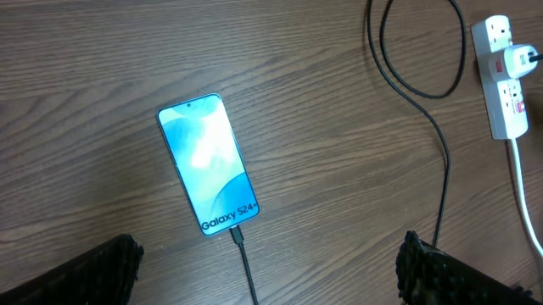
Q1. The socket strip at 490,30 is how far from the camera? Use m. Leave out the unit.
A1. 0.442

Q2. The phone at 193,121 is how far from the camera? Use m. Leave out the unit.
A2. 0.316

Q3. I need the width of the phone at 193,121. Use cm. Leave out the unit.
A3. 7.4

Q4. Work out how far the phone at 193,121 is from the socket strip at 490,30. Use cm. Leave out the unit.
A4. 49.0

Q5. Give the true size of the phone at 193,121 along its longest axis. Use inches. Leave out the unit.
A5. 6.1

